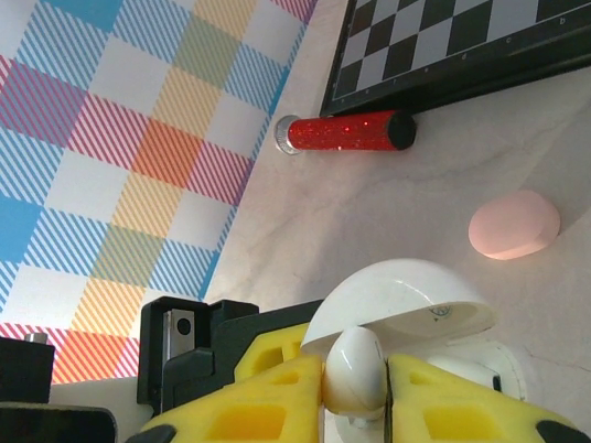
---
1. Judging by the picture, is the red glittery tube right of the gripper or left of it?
right
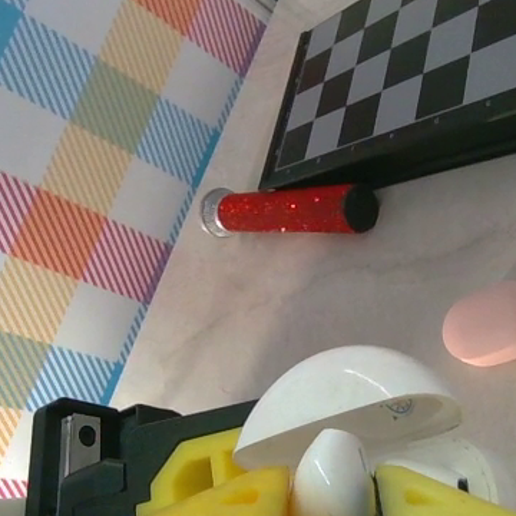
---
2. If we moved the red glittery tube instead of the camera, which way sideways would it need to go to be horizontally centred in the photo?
left
